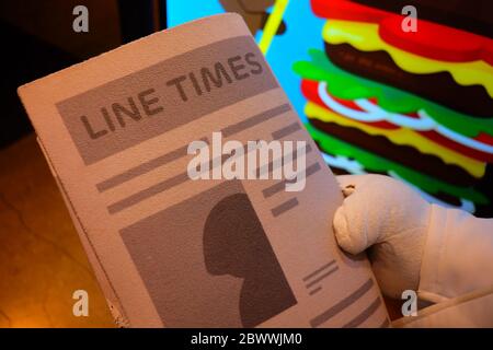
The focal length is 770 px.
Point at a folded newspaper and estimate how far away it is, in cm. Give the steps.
Location: (199, 185)
Edges: (81, 63), (331, 326)
Apparent size = √((331 - 81)² + (326 - 63)²) = 363 px
Actual size ≈ 38.0 cm
Distance from the camera = focal length · actual size / apparent size = 770 · 38.0 / 363 = 80.6 cm
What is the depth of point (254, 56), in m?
0.855
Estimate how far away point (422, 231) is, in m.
0.848
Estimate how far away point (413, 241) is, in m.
0.846
